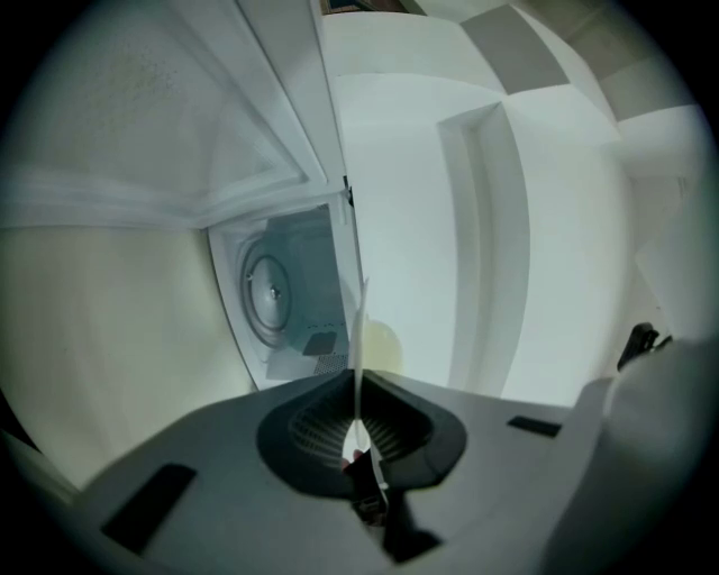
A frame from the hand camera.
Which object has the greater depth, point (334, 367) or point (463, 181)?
Point (463, 181).
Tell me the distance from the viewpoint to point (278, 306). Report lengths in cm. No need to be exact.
38 centimeters.
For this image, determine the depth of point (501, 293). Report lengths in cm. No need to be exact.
48 centimeters.
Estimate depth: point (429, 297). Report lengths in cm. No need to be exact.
53 centimeters.
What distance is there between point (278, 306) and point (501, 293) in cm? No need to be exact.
68 centimeters.
